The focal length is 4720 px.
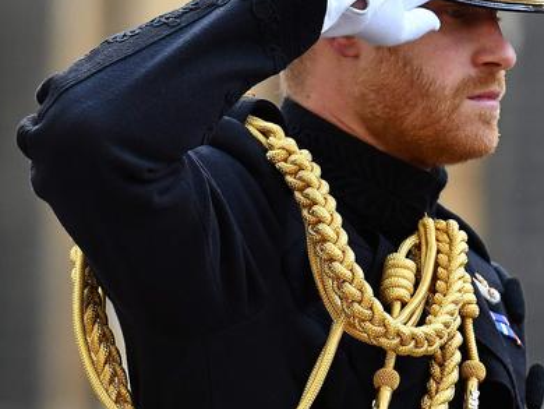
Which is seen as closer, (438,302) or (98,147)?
(98,147)

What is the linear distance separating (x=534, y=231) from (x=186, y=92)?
762 inches

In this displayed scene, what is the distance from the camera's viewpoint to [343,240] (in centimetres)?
609

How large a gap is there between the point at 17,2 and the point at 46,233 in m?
1.22

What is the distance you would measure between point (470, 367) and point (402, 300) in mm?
174

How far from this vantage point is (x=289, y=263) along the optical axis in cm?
611

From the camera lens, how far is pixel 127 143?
17.8 ft

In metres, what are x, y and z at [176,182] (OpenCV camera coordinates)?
(-0.11, -0.03, 5.60)

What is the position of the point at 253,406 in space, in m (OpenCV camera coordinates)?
(-0.02, 0.26, 5.97)

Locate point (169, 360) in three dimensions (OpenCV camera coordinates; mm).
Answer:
(-129, 196, 5920)

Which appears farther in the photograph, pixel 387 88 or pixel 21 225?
pixel 21 225

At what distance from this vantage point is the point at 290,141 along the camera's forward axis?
20.5ft

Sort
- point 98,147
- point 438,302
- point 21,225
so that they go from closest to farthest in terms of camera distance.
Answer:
point 98,147, point 438,302, point 21,225

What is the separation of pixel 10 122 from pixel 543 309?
301 centimetres

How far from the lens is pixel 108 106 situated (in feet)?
17.8

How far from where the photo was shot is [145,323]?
5.79 meters

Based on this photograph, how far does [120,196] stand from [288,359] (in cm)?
65

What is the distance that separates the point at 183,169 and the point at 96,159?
0.27 m

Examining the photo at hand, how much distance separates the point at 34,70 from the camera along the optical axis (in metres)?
24.0

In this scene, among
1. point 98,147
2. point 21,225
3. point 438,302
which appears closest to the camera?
point 98,147

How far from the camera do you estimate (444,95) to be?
6271mm

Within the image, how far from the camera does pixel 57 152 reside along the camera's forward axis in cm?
541
